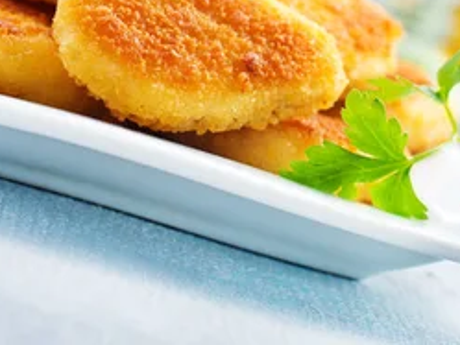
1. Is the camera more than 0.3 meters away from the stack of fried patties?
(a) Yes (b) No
(a) Yes
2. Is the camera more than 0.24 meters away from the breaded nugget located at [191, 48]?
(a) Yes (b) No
(a) Yes
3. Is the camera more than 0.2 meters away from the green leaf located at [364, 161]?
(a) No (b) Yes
(b) Yes
